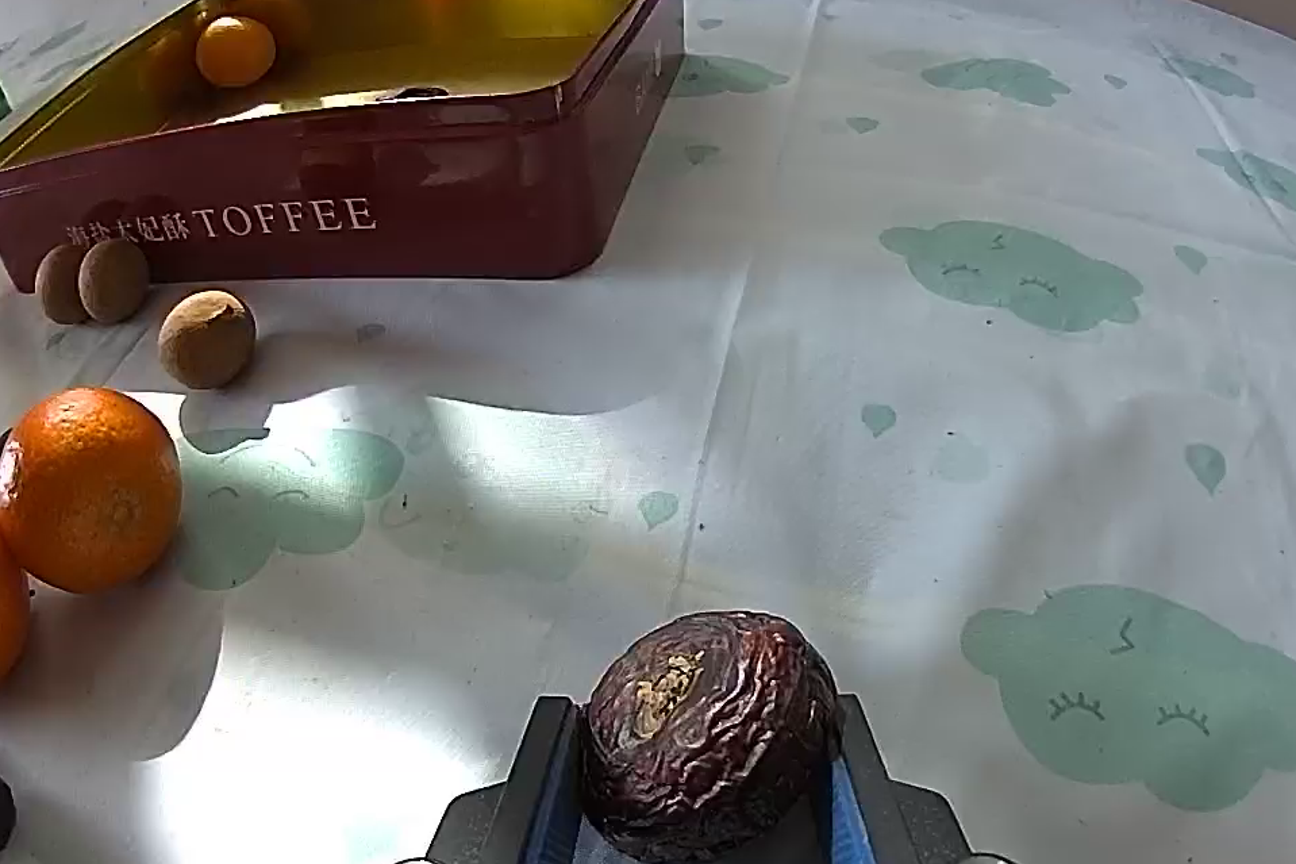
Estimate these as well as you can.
**Question:** gripper aperture needed for the dark wrinkled fruit at column 711, row 725?
(1) 1 centimetre
(2) 4 centimetres
(3) 2 centimetres
**Answer:** 2

**Question:** How far back from the lens is the dark wrinkled fruit at column 711, row 725?
(1) 6 centimetres
(2) 10 centimetres
**Answer:** 2

